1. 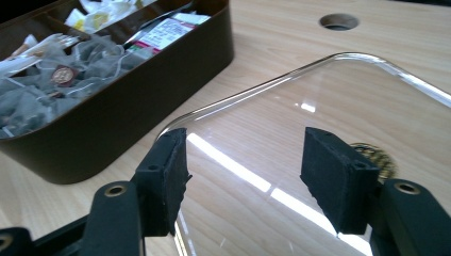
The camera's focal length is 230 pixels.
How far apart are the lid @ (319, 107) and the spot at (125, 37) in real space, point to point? The distance from the lid @ (319, 107) to the spot at (125, 37) is 24.2cm.
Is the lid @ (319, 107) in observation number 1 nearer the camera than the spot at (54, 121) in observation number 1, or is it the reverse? Between the lid @ (319, 107) in observation number 1 and the spot at (54, 121) in observation number 1, the lens is nearest to the spot at (54, 121) in observation number 1.
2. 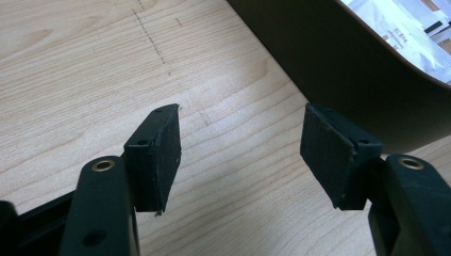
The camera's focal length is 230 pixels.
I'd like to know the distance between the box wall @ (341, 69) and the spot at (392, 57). The box wall @ (341, 69) and the spot at (392, 57) are 2.7cm apart.
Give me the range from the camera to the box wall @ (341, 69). Seen from the camera, the box wall @ (341, 69) lies at a depth of 12.4cm.
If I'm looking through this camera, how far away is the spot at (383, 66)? The camera is separated from the spot at (383, 66) by 10.3cm.
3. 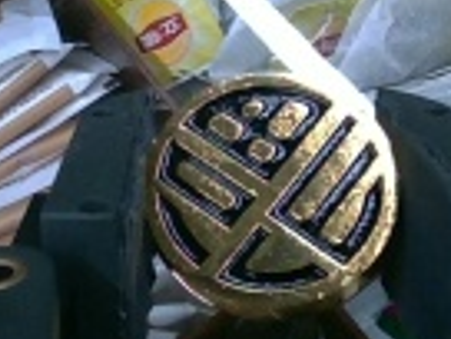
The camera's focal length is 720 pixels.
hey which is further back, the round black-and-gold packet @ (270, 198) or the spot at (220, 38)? Comparing the spot at (220, 38) and the round black-and-gold packet @ (270, 198), the more distant object is the spot at (220, 38).
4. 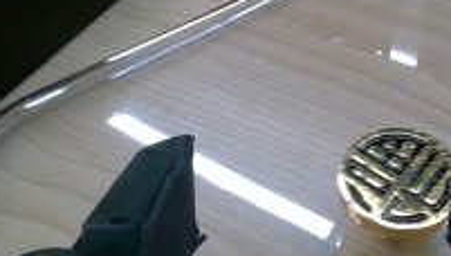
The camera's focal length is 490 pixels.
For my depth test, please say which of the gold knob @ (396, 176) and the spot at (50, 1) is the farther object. Checking the gold knob @ (396, 176) against the spot at (50, 1), the farther from the camera turns out to be the spot at (50, 1).
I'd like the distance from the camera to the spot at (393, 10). From where the picture was taken, the spot at (393, 10) is about 21.1cm away.
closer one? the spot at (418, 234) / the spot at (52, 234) Between the spot at (52, 234) and the spot at (418, 234), the nearer to the camera turns out to be the spot at (418, 234).
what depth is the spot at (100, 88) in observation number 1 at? Relative to the camera, the spot at (100, 88) in observation number 1 sits at a depth of 18.3cm.
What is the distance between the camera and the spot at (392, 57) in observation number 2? The depth of the spot at (392, 57) in observation number 2 is 9.8cm.
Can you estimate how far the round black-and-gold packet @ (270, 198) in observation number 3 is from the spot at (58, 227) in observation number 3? The straight-line distance between the spot at (58, 227) in observation number 3 and the round black-and-gold packet @ (270, 198) in observation number 3 is 2.7cm.
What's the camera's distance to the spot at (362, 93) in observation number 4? The distance from the camera to the spot at (362, 93) in observation number 4 is 18.6cm.
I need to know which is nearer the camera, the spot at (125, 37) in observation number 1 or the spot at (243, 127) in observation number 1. Of the spot at (125, 37) in observation number 1 and the spot at (243, 127) in observation number 1, the one in front from the camera's view is the spot at (243, 127) in observation number 1.
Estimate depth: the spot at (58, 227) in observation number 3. The camera's distance to the spot at (58, 227) in observation number 3 comes out to 7.1cm.
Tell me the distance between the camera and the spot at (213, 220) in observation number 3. Along the camera's viewing axis, the spot at (213, 220) in observation number 3 is 8.6cm out.
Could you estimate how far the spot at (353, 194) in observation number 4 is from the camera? Relative to the camera, the spot at (353, 194) in observation number 4 sits at a depth of 12.9cm.
